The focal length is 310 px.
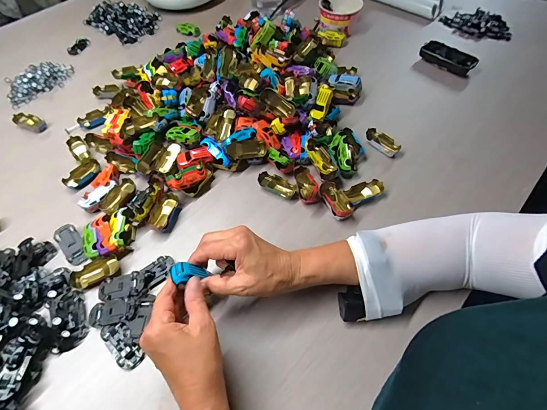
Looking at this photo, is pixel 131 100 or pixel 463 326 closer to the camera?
pixel 463 326

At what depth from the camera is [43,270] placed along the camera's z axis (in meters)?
0.415

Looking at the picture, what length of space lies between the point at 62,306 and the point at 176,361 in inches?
8.30

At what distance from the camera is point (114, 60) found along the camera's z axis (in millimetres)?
720

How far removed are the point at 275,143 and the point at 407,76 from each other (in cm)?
34.4

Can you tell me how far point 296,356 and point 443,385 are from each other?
0.577 feet

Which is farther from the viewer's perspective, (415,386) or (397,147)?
(397,147)

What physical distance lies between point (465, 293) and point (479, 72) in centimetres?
47.2

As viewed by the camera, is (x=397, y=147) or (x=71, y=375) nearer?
(x=71, y=375)

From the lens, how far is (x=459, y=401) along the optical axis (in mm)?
218

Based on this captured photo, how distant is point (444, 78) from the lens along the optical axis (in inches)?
25.44

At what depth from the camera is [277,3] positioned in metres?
0.808

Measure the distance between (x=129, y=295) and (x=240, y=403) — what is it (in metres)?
0.188

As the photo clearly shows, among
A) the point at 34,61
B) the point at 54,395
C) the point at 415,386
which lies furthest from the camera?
the point at 34,61

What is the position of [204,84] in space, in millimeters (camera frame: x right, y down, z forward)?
(-142, -246, 627)

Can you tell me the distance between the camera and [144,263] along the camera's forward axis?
1.419 feet

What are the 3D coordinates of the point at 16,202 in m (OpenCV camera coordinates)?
(-0.423, -0.004, 0.485)

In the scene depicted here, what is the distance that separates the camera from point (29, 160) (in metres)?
0.537

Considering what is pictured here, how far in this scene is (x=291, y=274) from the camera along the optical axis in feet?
1.167

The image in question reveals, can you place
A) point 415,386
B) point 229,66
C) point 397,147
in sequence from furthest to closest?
point 229,66 → point 397,147 → point 415,386

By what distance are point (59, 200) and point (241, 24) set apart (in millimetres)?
502

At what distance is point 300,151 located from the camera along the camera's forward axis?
1.727 ft

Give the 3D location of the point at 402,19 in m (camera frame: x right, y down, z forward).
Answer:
(0.297, -0.432, 0.744)
